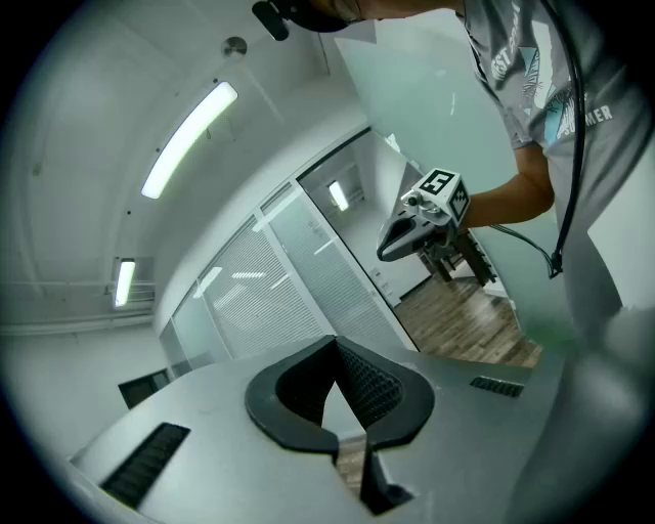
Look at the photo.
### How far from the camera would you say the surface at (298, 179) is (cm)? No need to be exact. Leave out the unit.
138

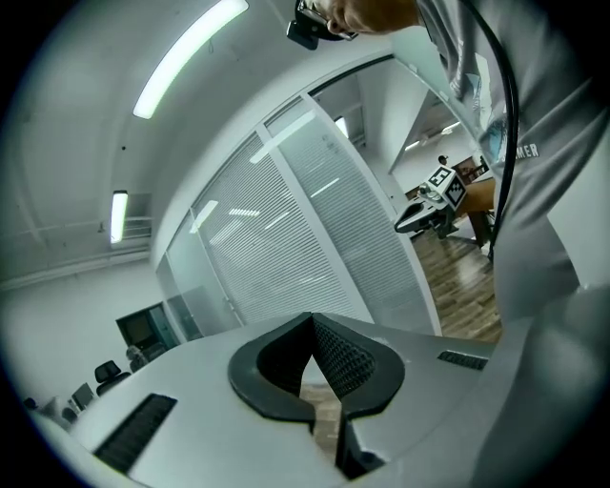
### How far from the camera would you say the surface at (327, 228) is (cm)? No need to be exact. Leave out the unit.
100

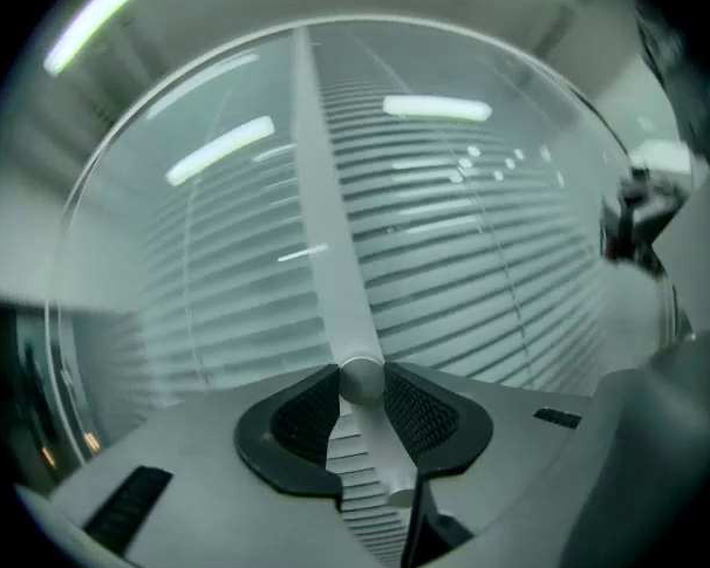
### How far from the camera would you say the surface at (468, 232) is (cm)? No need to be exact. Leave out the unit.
18

